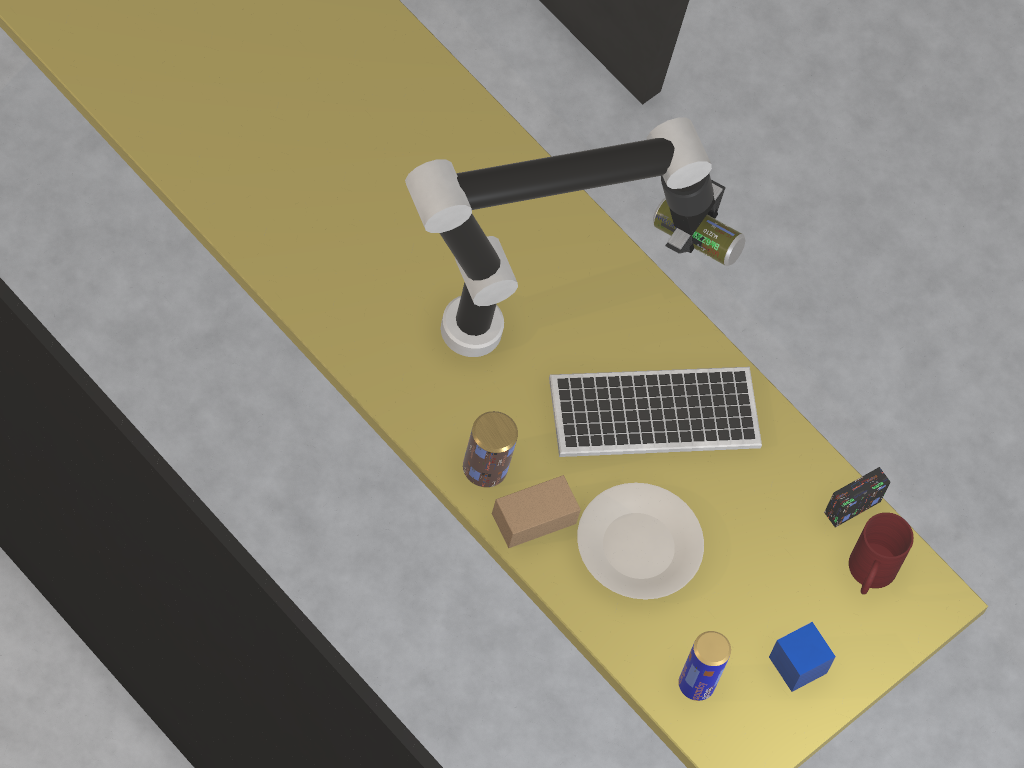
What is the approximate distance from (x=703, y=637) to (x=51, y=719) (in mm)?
1197

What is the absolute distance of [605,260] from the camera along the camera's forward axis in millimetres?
5638

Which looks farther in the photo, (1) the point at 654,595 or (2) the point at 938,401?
(2) the point at 938,401

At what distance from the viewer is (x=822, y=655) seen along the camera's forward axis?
5.316 meters

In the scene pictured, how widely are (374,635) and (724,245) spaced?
956mm

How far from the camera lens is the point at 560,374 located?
5.524 metres

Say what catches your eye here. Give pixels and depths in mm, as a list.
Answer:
- box [857,497]: 5430 mm
- can [706,236]: 5513 mm

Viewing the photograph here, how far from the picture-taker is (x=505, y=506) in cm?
537.3

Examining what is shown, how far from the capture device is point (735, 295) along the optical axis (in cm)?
639.3

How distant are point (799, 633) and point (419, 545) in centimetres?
95.7

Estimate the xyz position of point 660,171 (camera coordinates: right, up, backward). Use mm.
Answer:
(209, 299, -5281)

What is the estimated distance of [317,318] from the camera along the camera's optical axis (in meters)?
5.529

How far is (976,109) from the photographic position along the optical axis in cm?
663.1

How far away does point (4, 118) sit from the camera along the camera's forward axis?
6366 millimetres

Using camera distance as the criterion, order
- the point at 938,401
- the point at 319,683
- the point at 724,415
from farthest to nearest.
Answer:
the point at 938,401, the point at 724,415, the point at 319,683

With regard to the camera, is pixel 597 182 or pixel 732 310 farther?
pixel 732 310

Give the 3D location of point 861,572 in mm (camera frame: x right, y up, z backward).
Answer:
(504, -272, -5419)

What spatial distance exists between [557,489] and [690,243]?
0.423 m
